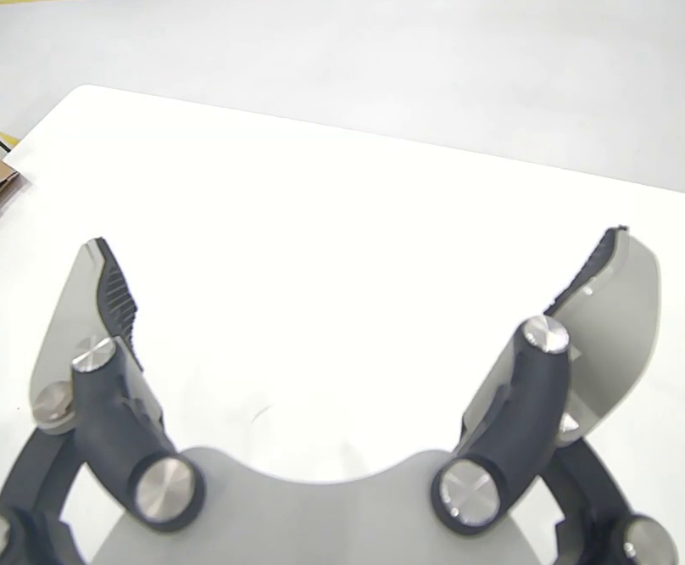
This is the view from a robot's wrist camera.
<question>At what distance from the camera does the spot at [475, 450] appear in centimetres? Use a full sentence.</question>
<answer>Along the camera's viewing axis, the spot at [475, 450] is 6.8 centimetres out.</answer>
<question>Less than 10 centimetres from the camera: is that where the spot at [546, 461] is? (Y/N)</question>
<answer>Y</answer>
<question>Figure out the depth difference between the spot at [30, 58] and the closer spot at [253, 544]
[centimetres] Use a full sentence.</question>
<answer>The additional distance from the camera to the spot at [30, 58], beyond the spot at [253, 544], is 193.2 centimetres.</answer>
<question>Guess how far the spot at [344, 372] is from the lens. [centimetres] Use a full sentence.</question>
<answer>The distance between the lens and the spot at [344, 372] is 33.5 centimetres.</answer>
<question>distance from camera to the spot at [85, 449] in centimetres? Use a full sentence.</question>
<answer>Measured from the camera, the spot at [85, 449] is 7.2 centimetres away.</answer>
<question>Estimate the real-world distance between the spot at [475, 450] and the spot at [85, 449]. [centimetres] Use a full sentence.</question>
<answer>The actual distance between the spot at [475, 450] and the spot at [85, 449] is close to 6.5 centimetres.</answer>
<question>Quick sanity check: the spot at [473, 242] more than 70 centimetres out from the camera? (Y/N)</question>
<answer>N</answer>
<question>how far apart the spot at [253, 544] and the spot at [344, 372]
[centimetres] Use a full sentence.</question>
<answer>In the real scene, the spot at [253, 544] and the spot at [344, 372] are separated by 27.8 centimetres, point to point.</answer>
